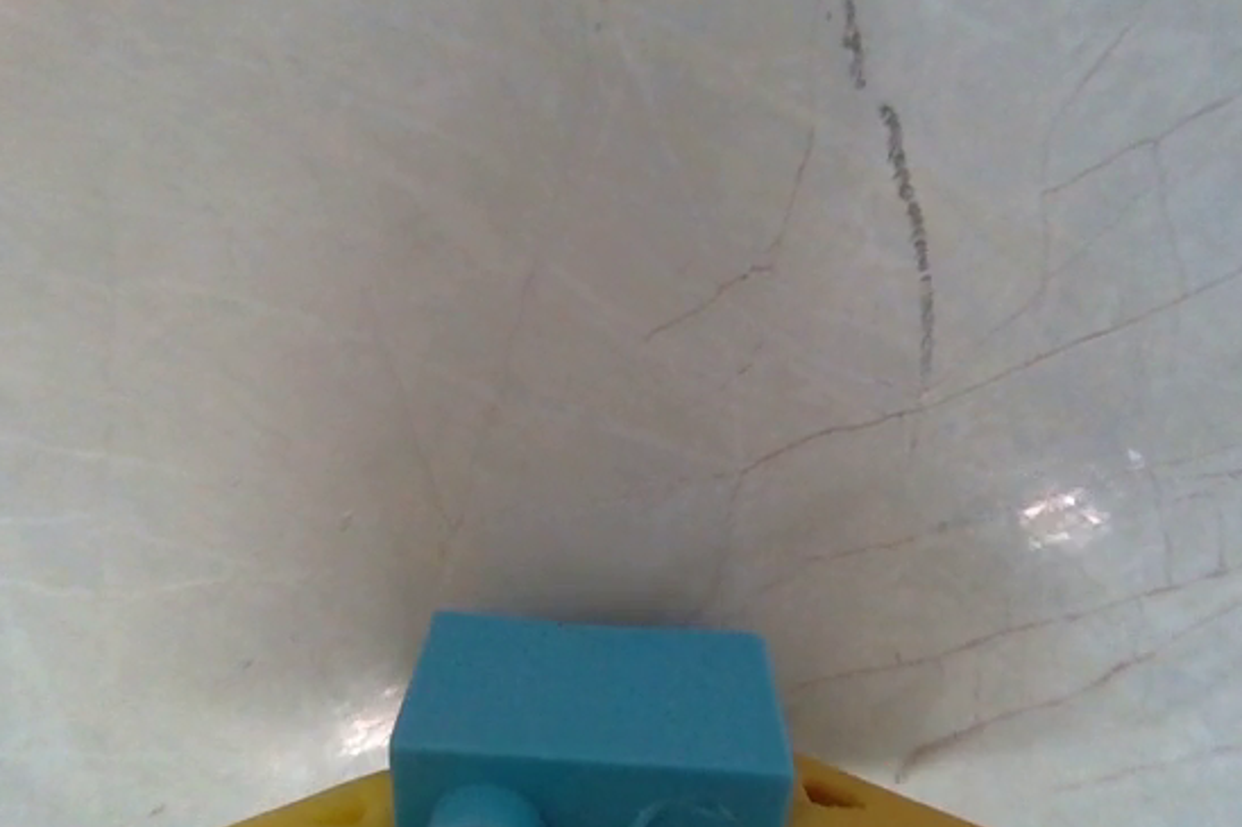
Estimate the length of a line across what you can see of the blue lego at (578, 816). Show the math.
True size ≈ 3.1 cm
Opposite edges: (395, 816), (785, 816)
Apparent size = 785 − 395 = 390 px
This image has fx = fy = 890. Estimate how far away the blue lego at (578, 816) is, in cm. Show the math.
Depth = focal length × true size / apparent size = 890 × 3.1 / 390 = 7.1 cm
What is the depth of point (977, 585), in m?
0.09
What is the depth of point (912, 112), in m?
0.07
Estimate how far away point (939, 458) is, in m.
0.08
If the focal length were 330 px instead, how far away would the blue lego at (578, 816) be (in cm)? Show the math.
Depth = focal length × true size / apparent size = 330 × 3.1 / 390 = 2.6 cm
